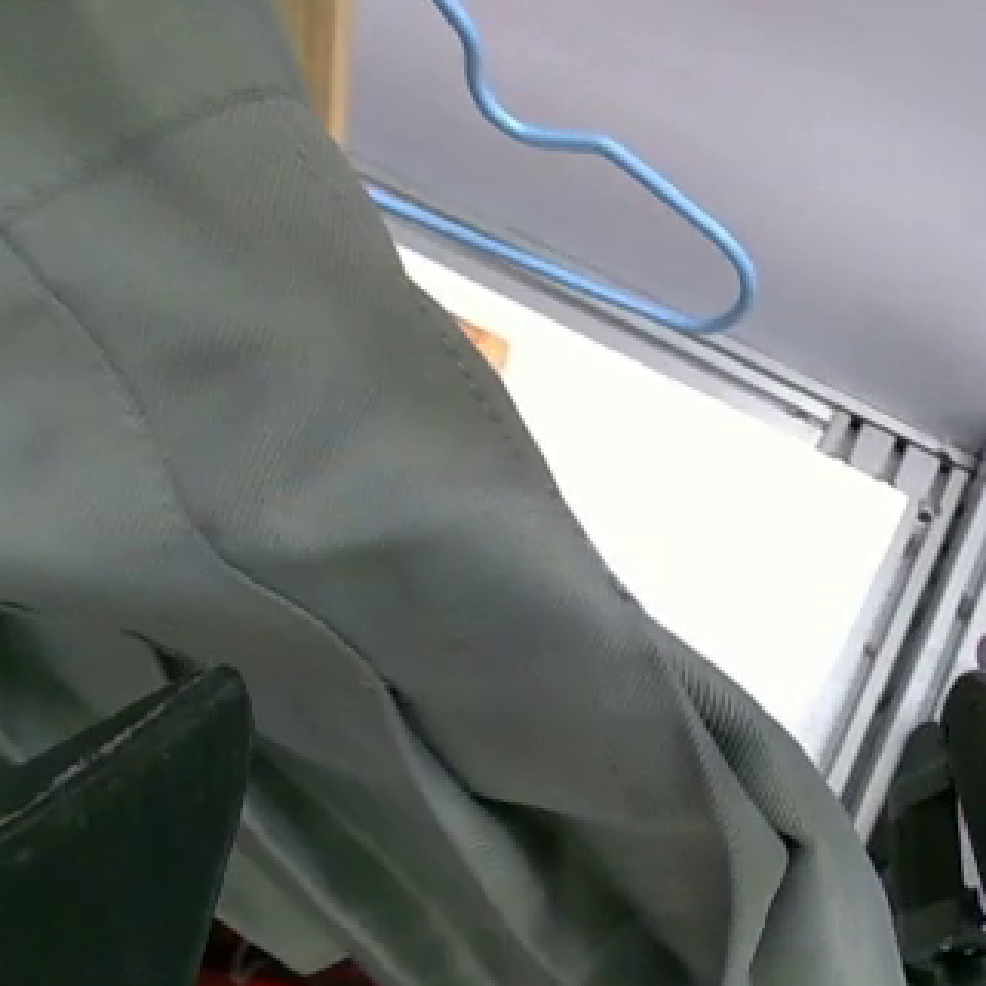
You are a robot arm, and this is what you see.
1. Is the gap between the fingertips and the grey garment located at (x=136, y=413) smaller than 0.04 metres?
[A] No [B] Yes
[A]
